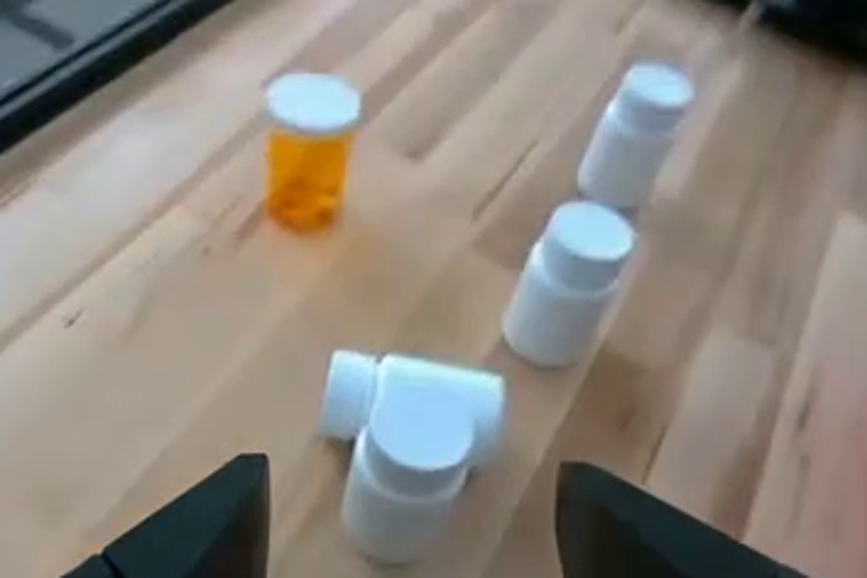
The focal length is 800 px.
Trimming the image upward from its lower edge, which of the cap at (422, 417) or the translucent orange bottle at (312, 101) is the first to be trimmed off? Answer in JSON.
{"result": "the cap"}
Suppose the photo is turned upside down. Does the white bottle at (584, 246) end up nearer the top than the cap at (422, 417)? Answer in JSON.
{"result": "no"}
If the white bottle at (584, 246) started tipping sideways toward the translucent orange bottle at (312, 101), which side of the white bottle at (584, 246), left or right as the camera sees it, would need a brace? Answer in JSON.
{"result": "left"}
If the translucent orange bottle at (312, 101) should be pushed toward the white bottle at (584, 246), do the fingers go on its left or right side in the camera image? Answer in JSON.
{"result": "left"}
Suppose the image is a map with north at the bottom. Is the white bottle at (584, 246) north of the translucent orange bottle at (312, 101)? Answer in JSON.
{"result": "yes"}
